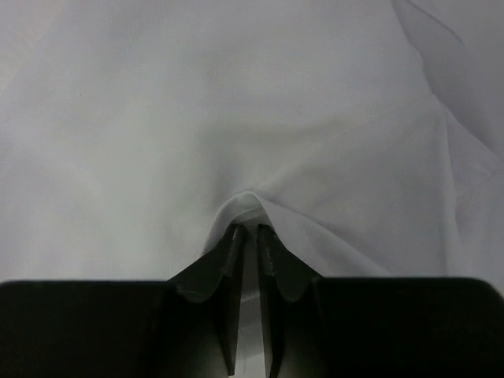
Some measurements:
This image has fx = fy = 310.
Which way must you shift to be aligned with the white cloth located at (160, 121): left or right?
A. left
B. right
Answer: A. left
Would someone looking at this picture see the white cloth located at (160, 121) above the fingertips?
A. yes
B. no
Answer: A. yes
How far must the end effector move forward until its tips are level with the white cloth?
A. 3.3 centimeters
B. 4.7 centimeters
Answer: A. 3.3 centimeters
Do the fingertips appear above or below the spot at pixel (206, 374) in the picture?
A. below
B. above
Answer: B. above
